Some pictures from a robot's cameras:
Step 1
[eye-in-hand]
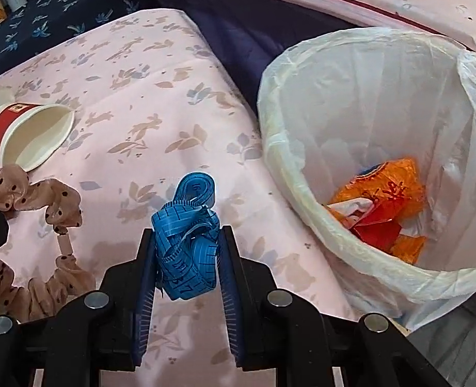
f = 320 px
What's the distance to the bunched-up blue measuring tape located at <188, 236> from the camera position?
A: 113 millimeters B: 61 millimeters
A
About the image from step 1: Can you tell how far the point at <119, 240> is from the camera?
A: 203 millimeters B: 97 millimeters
A
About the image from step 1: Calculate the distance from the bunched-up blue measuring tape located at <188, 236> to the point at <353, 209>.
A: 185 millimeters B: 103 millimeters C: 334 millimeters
C
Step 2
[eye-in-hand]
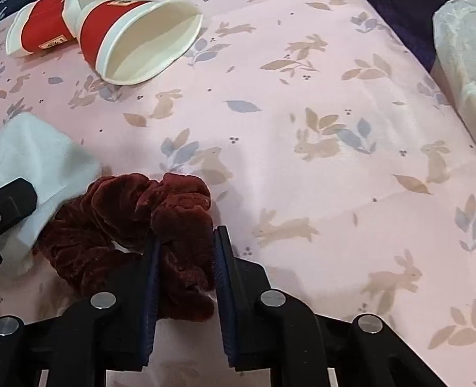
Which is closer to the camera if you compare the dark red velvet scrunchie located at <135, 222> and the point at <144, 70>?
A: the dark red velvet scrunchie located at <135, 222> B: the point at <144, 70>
A
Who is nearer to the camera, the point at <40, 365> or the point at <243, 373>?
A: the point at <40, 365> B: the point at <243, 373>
A
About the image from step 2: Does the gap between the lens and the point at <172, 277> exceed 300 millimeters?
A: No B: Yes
A
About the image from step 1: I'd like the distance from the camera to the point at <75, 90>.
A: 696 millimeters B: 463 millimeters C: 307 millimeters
C
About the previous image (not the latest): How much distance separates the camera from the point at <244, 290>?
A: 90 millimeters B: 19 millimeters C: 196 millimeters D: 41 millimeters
A
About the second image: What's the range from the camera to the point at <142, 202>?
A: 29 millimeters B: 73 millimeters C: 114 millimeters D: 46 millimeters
C
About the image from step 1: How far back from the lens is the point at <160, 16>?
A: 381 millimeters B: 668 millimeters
A
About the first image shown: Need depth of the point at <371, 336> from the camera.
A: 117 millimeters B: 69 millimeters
B
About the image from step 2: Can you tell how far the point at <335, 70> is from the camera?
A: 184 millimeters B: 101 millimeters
A
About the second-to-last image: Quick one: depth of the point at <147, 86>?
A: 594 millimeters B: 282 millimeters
B
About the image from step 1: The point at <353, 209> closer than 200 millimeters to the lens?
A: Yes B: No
B
